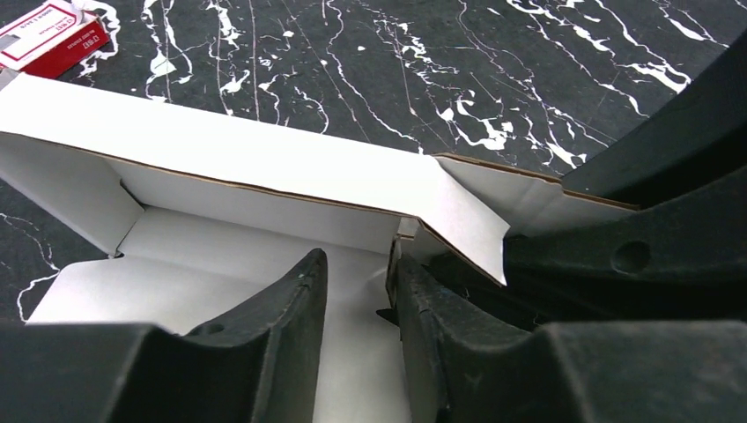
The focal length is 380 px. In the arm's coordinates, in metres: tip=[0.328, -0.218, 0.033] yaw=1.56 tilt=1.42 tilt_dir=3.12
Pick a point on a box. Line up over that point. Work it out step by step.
Box: at (206, 194)
Going straight down, the gripper lands at: (360, 260)
Gap right in the image ≈ -0.061 m
Gap up in the image ≈ 0.022 m
Image right, in the arm's axes = (cos(yaw), sin(yaw)) = (cos(1.56), sin(1.56)) = (0.011, 1.000)
Image up, in the arm's axes = (-sin(yaw), cos(yaw)) = (-1.000, 0.011)
Move = gap right × image right + gap up × image up = -0.061 × (0.011, 1.000) + 0.022 × (-1.000, 0.011) = (-0.023, -0.061) m
New position = tip + move = (0.328, -0.218) + (-0.023, -0.061) = (0.305, -0.279) m
Distance to move = √((-0.023)² + (-0.061)²) = 0.065 m
Lined up before the move (within 0.02 m)? 0.065 ≥ 0.02, so no
